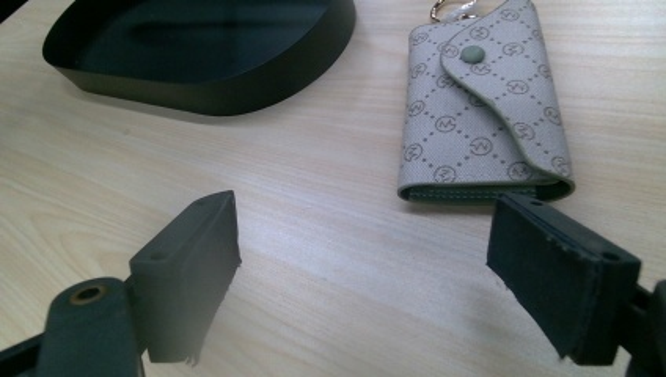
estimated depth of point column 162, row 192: 0.206 m
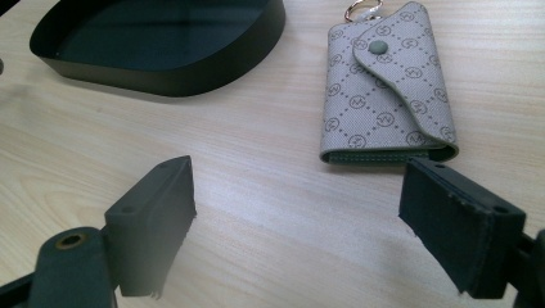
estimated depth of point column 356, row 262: 0.131 m
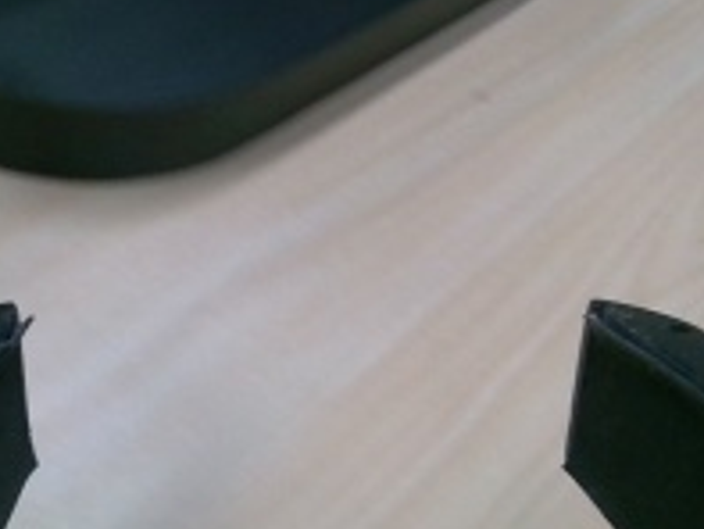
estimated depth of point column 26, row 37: 0.215 m
